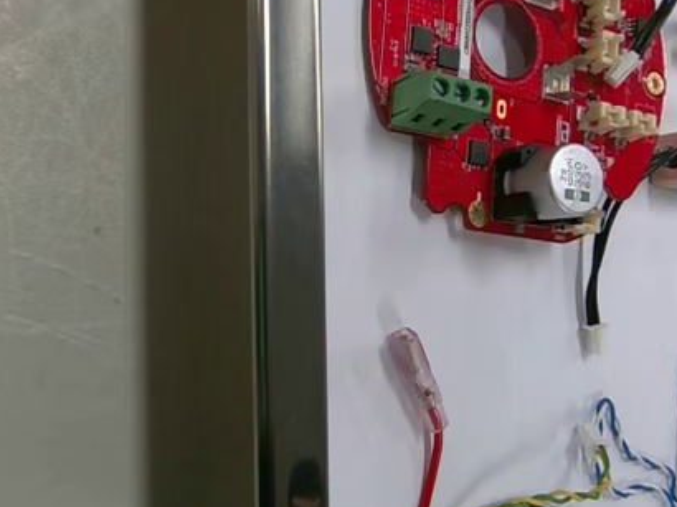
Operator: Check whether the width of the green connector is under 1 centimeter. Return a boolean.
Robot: False
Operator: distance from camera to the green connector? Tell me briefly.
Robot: About 14 centimeters.
